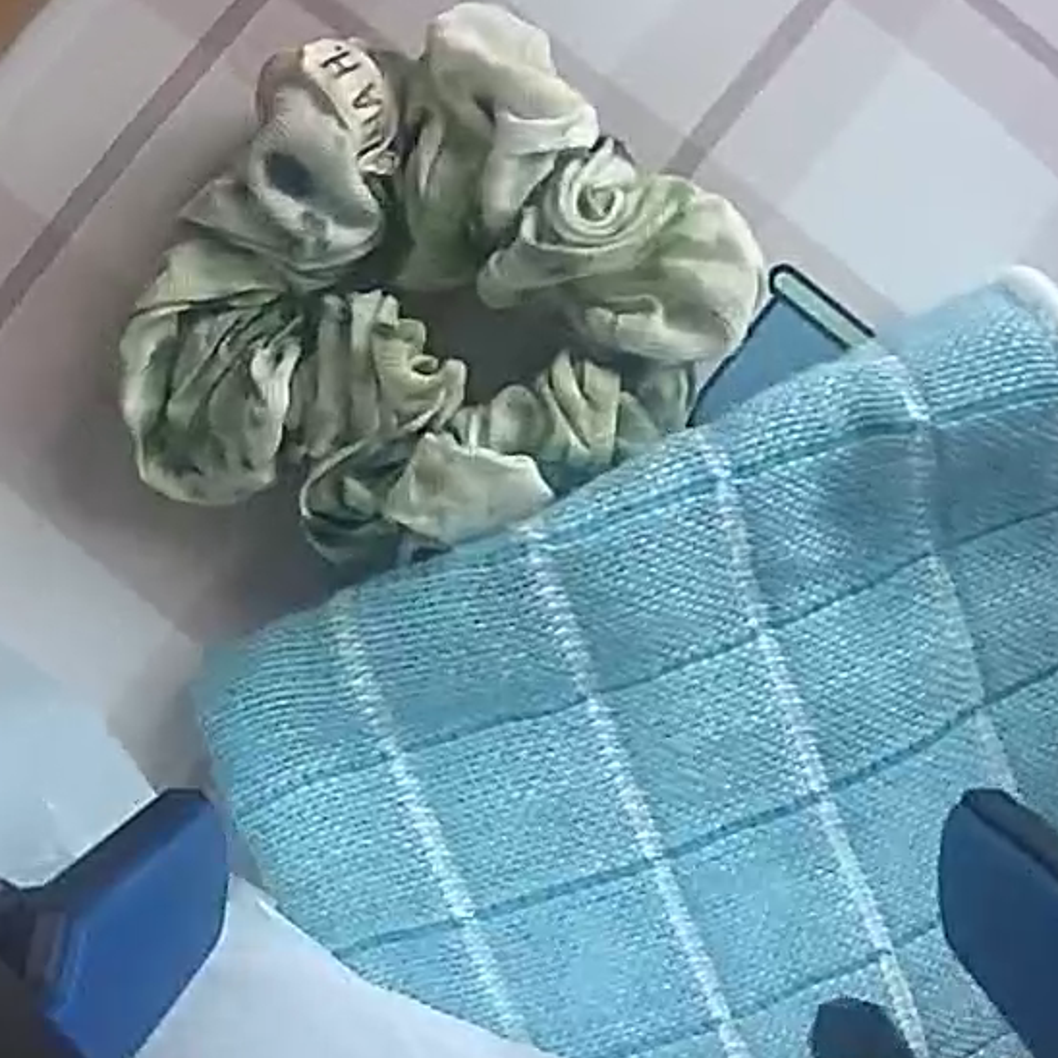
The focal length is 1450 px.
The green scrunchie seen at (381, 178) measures 0.074 m across.
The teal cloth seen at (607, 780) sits 0.204 m from the camera.
